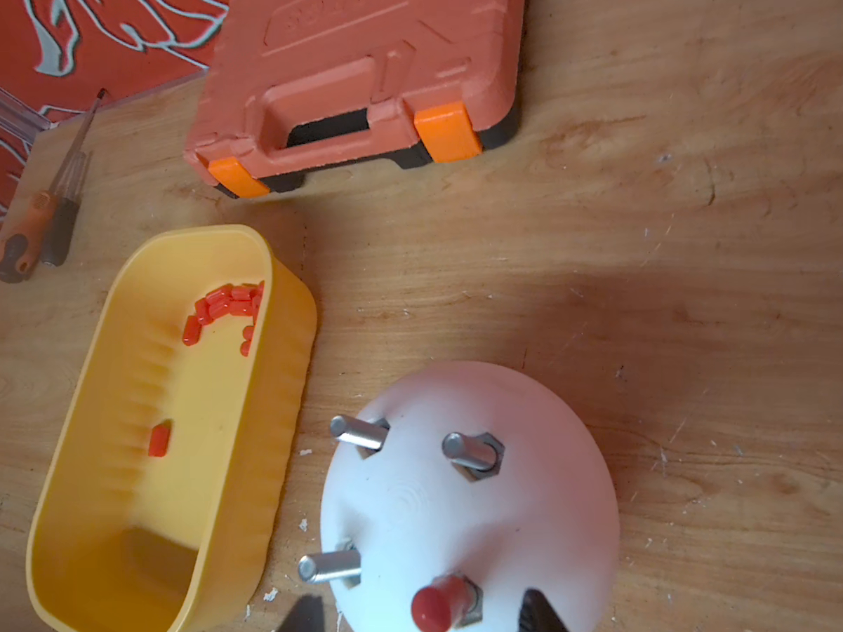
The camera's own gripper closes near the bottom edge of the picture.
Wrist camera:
> How far across, left or right, is the dome at column 549, row 493 from the jaws? In centimeters, please.
right by 3.9
> How far ahead of the fingertips is the dome at column 549, row 493, measured along the gripper's pointing direction? In centimeters, please. Number only.
5.1
